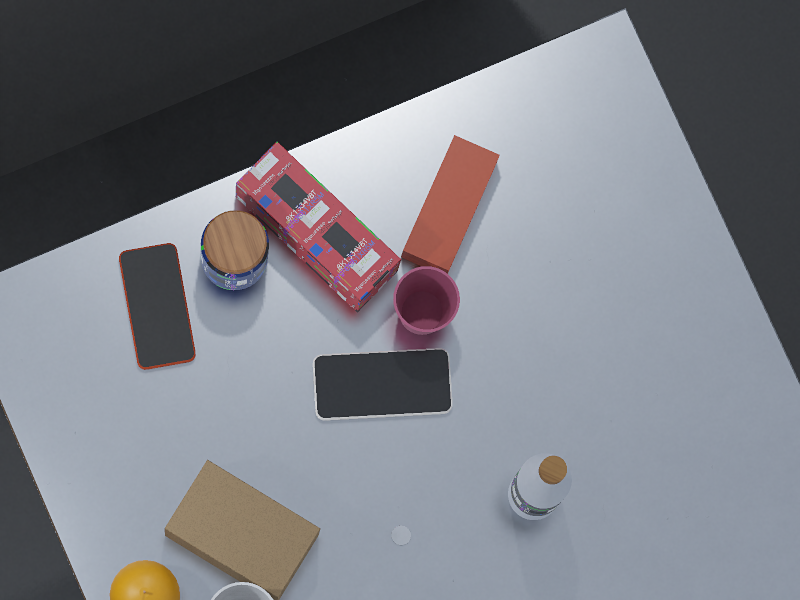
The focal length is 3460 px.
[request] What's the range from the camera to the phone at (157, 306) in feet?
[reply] roughly 13.2 feet
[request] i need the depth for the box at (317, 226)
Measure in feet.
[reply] roughly 13.1 feet
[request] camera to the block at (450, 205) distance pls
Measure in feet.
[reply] roughly 13.3 feet
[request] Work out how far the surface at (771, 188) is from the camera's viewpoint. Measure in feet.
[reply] roughly 16.1 feet
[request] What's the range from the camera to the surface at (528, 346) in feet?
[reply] roughly 13.3 feet
